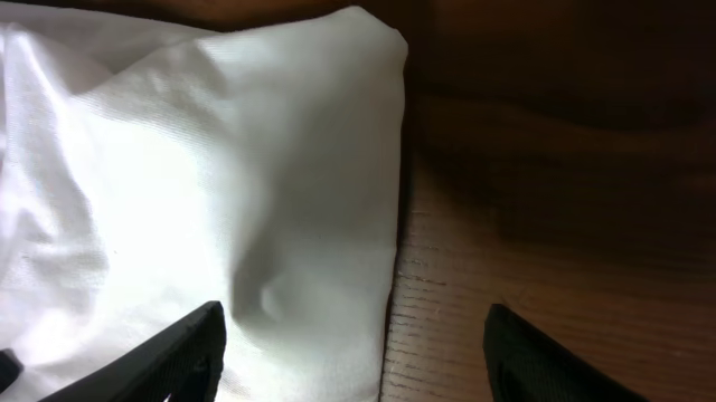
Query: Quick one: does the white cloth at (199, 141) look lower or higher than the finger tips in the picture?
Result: higher
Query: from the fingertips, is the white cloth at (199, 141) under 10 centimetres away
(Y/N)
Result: Y
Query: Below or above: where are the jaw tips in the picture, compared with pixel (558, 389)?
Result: above
